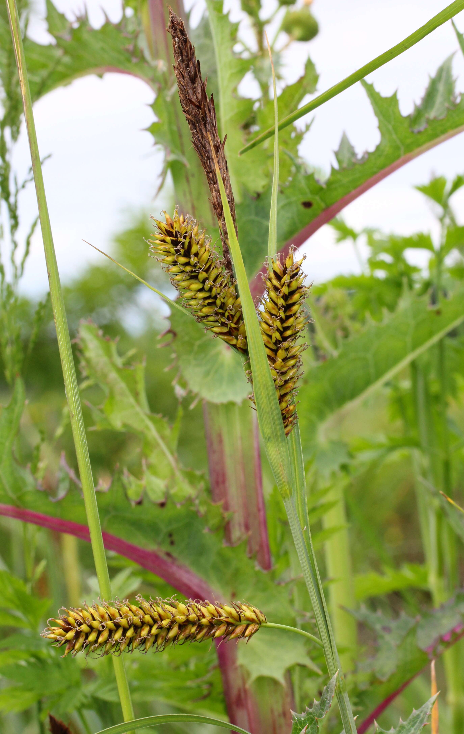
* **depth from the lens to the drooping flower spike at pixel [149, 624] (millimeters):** 111
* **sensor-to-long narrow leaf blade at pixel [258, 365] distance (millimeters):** 114
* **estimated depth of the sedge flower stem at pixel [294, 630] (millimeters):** 118
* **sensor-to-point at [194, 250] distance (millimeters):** 118
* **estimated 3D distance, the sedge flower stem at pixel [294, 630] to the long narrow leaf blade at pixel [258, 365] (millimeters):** 44
